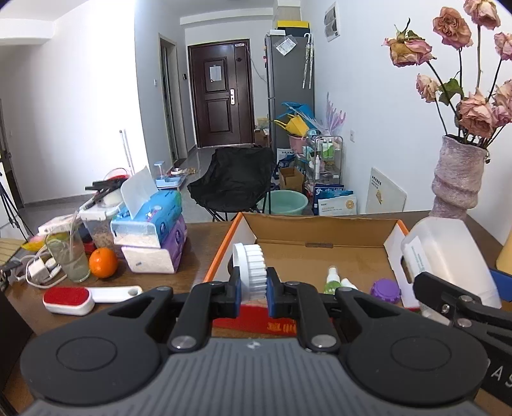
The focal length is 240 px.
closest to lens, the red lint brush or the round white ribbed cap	the round white ribbed cap
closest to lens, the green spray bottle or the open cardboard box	the green spray bottle
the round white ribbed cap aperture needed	1.5 cm
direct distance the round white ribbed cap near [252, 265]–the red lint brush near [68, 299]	41.1 cm
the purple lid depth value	33.4 cm
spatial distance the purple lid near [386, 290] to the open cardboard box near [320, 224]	18.7 cm
